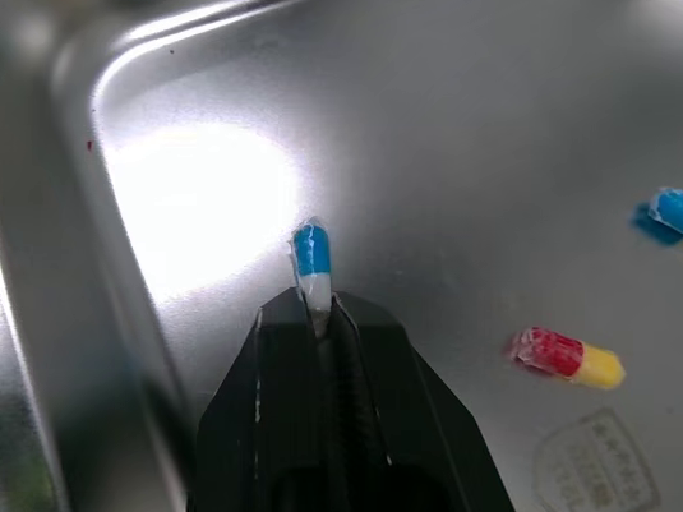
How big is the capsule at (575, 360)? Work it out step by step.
Actual span ≈ 2.3 cm
Endpoints: (515, 339), (623, 377)
Apparent span = √((623 - 515)² + (377 - 339)²) = 114 px
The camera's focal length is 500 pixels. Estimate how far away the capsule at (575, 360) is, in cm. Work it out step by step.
Distance from the camera = focal length × actual span / apparent span = 500 × 2.3 / 114 = 10.1 cm
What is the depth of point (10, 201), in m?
0.10
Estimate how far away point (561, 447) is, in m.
0.10
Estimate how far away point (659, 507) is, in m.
0.10
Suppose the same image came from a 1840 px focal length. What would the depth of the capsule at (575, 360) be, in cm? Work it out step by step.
Distance from the camera = focal length × actual span / apparent span = 1840 × 2.3 / 114 = 37.1 cm
